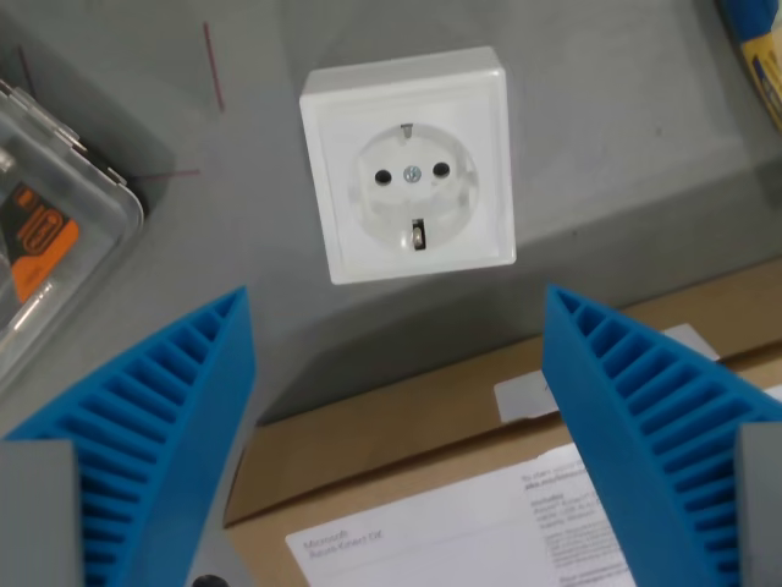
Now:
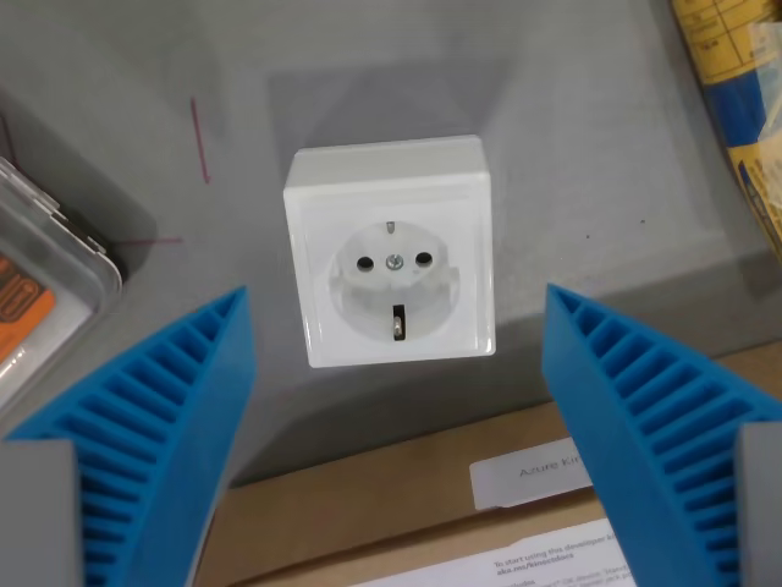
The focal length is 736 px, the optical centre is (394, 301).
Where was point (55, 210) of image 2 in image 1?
[75, 142]
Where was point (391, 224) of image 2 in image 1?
[408, 127]
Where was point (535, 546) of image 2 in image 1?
[564, 455]
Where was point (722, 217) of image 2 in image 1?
[739, 122]
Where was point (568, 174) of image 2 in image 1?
[583, 84]
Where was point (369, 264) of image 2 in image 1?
[387, 178]
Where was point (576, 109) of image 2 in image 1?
[588, 16]
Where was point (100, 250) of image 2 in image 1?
[121, 181]
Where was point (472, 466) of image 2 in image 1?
[496, 386]
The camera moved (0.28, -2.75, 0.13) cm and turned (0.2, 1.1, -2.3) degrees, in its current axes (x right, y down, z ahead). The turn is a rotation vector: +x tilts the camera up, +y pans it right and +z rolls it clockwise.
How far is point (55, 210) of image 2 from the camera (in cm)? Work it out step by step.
Same point in image 1: (75, 142)
Lens distortion: small
With the camera's turn undone = (75, 142) rotated by (-0.2, -1.1, 2.3) degrees = (65, 130)
Parallax in y = 130 - 210 = -80 px
Pixels from centre = 130 - 301 = -171 px
Depth = (focal length * move down - pixels from centre * move ahead) / parallax = (736 * (-2.75) - (-171) * 0.13) / (-80) = (-2024 - (-22.23)) / (-80) = -2001.77 / (-80) = 25.0 cm
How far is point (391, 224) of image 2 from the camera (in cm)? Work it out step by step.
Same point in image 1: (408, 127)
Lens distortion: small
With the camera's turn undone = (408, 127) rotated by (-0.2, -1.1, 2.3) degrees = (401, 130)
Parallax in y = 130 - 224 = -94 px
Pixels from centre = 130 - 301 = -171 px
Depth = (focal length * move down - pixels from centre * move ahead) / parallax = (736 * (-2.75) - (-171) * 0.13) / (-94) = (-2024 - (-22.23)) / (-94) = -2001.77 / (-94) = 21.3 cm
